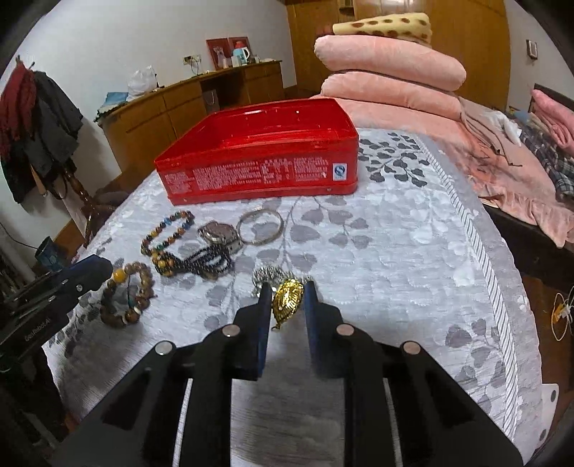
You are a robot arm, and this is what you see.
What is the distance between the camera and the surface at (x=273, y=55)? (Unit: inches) 100.4
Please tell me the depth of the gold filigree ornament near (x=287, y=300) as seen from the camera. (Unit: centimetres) 12.0
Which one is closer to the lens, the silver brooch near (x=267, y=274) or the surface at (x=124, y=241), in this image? silver brooch near (x=267, y=274)
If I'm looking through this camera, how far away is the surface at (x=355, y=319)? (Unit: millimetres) 141
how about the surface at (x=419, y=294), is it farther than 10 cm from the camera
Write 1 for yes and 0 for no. 1
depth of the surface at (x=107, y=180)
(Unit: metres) 1.358
